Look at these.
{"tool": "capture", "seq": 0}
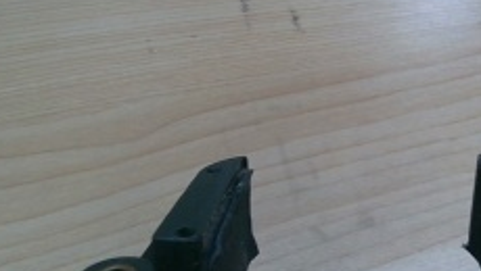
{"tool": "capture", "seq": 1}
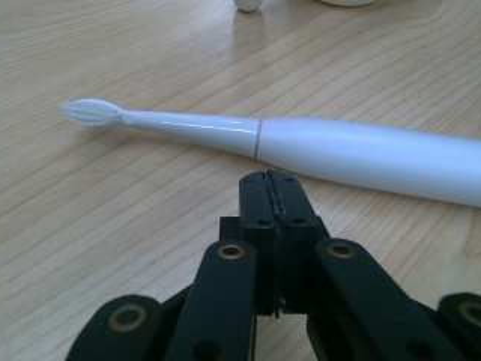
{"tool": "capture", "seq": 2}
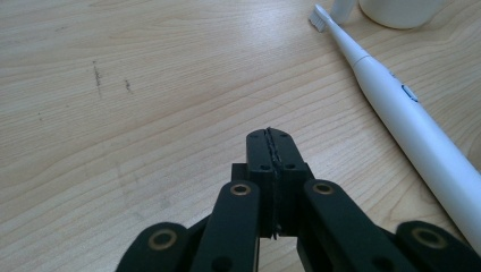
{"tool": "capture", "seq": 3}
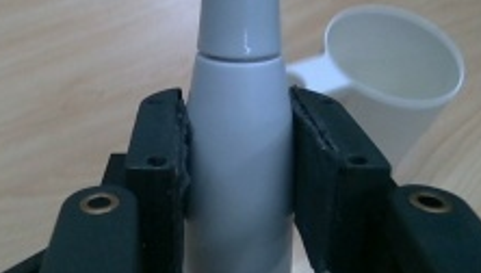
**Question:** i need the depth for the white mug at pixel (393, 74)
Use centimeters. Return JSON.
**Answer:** {"result_cm": 30.5}

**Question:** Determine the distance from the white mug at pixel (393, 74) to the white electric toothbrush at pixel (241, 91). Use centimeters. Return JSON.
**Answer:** {"result_cm": 24.2}

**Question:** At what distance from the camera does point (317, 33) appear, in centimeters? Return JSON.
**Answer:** {"result_cm": 41.1}

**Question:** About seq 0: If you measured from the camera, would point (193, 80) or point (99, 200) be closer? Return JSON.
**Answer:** {"result": "point (99, 200)"}

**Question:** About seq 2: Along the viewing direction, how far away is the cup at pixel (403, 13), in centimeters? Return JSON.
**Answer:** {"result_cm": 22.0}

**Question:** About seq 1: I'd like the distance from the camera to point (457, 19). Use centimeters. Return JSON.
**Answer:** {"result_cm": 18.5}

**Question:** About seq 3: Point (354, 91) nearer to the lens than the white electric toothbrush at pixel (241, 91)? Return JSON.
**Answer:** {"result": false}

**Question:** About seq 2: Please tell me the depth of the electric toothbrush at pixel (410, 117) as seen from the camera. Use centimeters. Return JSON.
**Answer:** {"result_cm": 16.2}

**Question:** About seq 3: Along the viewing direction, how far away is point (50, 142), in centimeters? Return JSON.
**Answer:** {"result_cm": 30.6}

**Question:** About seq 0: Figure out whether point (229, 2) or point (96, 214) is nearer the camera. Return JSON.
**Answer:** {"result": "point (96, 214)"}

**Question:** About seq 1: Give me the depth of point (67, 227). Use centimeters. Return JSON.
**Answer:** {"result_cm": 12.6}

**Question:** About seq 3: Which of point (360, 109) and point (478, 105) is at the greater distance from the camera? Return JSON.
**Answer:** {"result": "point (478, 105)"}

